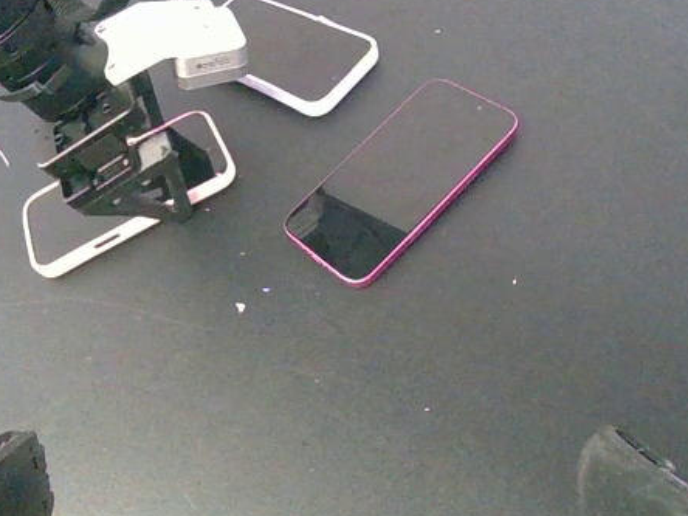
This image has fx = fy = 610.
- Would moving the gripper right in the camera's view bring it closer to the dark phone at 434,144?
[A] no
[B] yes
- [B]
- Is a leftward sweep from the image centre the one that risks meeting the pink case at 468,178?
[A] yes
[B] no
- [B]
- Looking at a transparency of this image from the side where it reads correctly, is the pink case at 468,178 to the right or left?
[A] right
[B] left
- [A]
